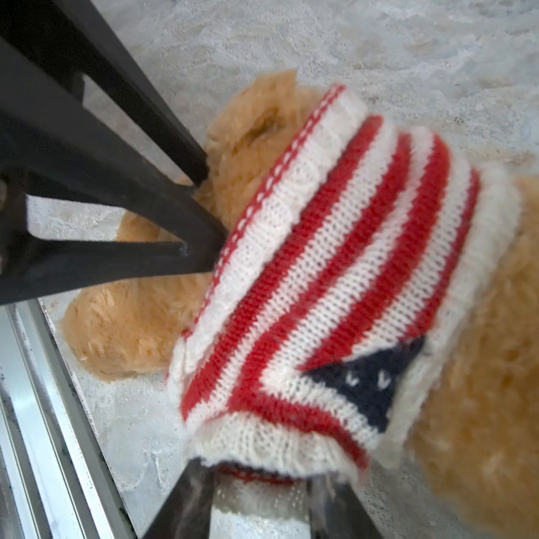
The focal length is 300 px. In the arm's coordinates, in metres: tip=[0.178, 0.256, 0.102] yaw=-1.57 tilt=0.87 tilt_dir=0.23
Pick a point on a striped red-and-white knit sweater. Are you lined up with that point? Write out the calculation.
Striped red-and-white knit sweater: at (374, 232)
Spot straight below the gripper: (251, 463)
Gap right in the picture ≈ 0.041 m
Gap up in the picture ≈ 0.054 m
Picture right, in the arm's axes = (cos(yaw), sin(yaw)) = (cos(-1.57), sin(-1.57)) = (0.001, -1.000)
Picture up, in the arm's axes = (-sin(yaw), cos(yaw)) = (1.000, 0.001)
Move = gap right · picture right + gap up · picture up = 0.041 · (0.001, -1.000) + 0.054 · (1.000, 0.001) = (0.054, -0.041) m
Target = tip + move = (0.178, 0.256) + (0.054, -0.041) = (0.232, 0.215) m
Length of the move = √(0.054² + (-0.041)²) = 0.068 m
Lined up (within 0.02 m)? 0.068 ≥ 0.02, so no
